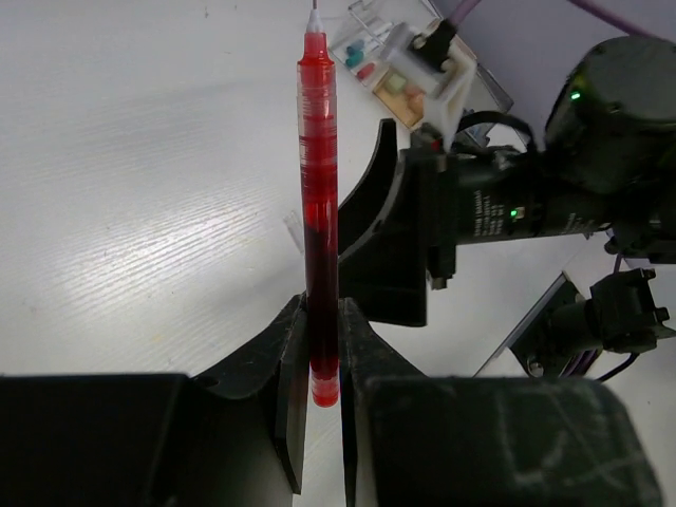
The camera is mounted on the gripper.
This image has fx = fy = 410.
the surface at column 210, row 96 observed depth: 41.9 centimetres
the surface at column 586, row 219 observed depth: 24.9 centimetres
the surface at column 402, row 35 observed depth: 21.8 centimetres
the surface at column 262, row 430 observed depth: 6.4 centimetres
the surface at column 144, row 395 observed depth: 3.5 centimetres
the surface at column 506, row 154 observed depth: 24.6 centimetres
